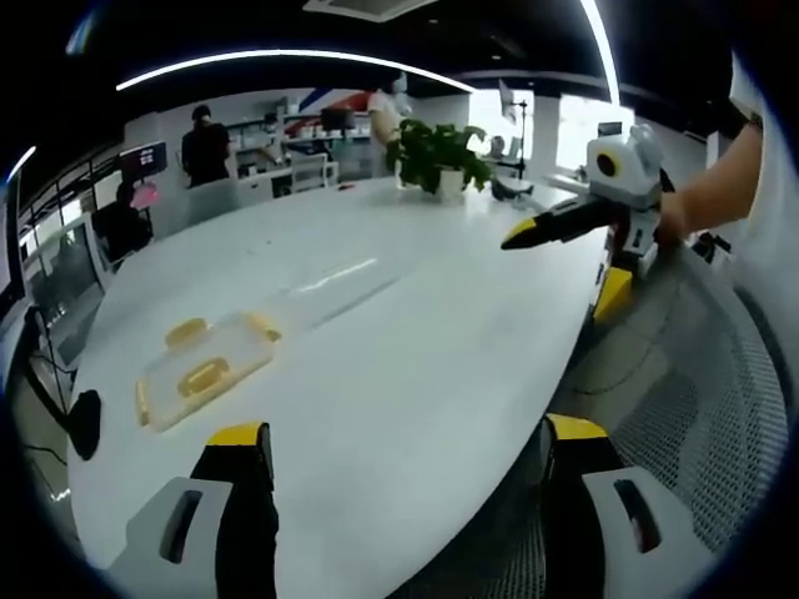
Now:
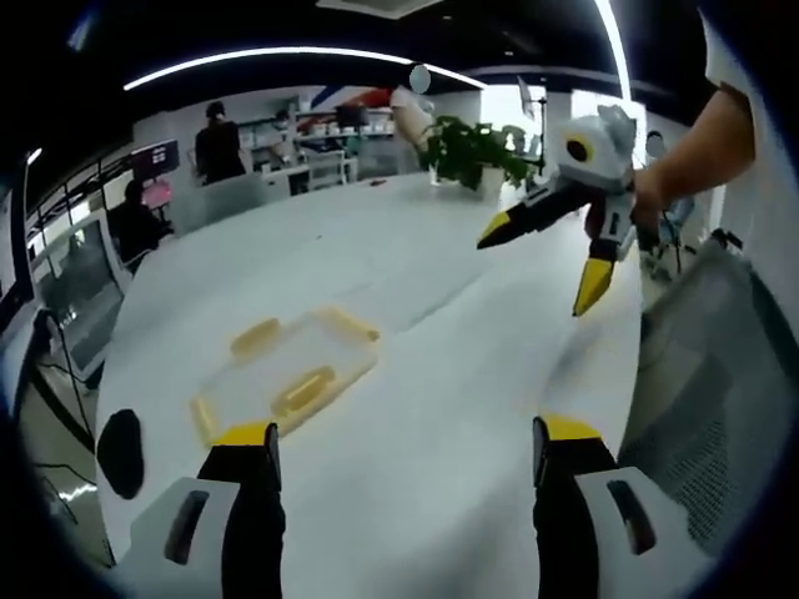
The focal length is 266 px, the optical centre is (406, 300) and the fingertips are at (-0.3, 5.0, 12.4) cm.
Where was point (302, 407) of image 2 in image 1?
[203, 390]
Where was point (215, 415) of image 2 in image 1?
[148, 395]
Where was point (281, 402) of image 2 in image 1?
[185, 384]
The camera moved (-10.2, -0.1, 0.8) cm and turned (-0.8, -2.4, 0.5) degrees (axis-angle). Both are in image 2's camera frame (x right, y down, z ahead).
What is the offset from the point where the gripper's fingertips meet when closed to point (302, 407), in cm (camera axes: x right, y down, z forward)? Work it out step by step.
In image 1: (203, 390)
Lens distortion: too large to triangulate
Depth by eye ≈ 18.6 cm
Right of the camera ≈ -8.1 cm
Down from the camera ≈ 8.4 cm
Offset = (right, down, depth) - fingertips = (-8.1, 8.4, 18.6) - (-0.3, 5.0, 12.4) = (-7.8, 3.4, 6.2) cm
Between the fingers? no
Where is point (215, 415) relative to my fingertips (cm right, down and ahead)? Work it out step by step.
In image 1: (148, 395)
Lens distortion: too large to triangulate
Depth by eye ≈ 18.2 cm
Right of the camera ≈ -17.7 cm
Down from the camera ≈ 10.7 cm
Offset = (right, down, depth) - fingertips = (-17.7, 10.7, 18.2) - (-0.3, 5.0, 12.4) = (-17.4, 5.7, 5.8) cm
Between the fingers? no
